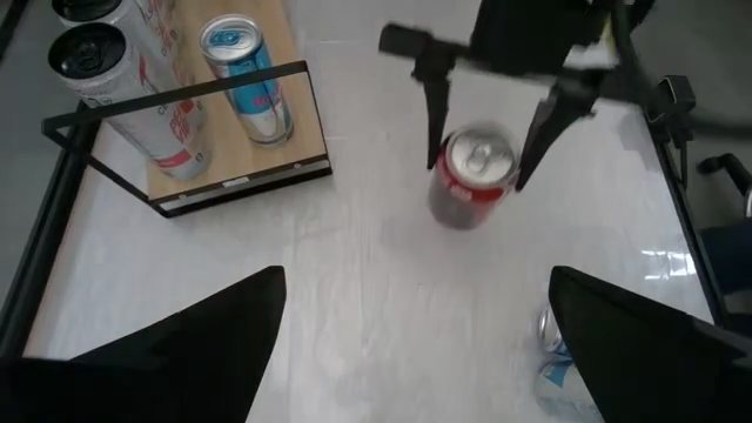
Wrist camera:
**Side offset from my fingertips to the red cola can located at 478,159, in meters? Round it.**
right by 0.06 meters

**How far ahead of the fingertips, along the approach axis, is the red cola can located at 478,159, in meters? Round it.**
0.18 meters

